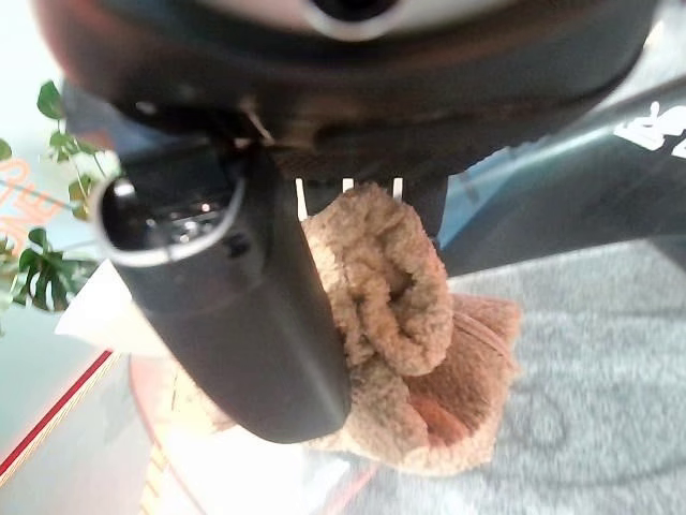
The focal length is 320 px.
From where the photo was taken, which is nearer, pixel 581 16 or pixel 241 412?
pixel 581 16

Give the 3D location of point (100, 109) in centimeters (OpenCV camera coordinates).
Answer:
(-3.5, -2.3, 4.7)

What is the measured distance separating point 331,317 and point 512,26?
0.206 ft

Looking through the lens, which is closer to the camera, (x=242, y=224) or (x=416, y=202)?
(x=242, y=224)

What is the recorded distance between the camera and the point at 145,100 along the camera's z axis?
46 millimetres

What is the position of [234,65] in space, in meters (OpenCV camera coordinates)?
(-0.014, -0.026, 0.042)

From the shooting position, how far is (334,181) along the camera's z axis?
0.10m

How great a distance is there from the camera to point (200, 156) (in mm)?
48

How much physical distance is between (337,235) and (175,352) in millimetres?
48

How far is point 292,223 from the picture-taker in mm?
61

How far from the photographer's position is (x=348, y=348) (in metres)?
0.08

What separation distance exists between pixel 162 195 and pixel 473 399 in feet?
0.32

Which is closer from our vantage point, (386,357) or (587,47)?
(587,47)

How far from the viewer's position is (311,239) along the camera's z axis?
0.09 m

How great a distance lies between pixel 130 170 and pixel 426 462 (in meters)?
0.10

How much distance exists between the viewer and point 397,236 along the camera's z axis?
0.276 ft

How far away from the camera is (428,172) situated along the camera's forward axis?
7.3 centimetres
